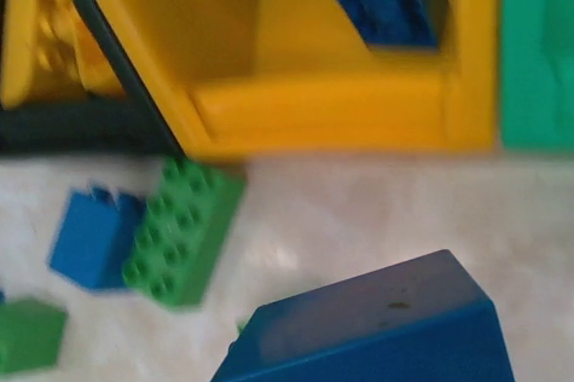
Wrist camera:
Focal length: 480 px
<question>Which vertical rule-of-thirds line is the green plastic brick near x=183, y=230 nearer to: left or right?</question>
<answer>left</answer>
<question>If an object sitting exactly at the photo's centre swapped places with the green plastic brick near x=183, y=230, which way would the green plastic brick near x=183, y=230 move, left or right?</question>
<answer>right</answer>
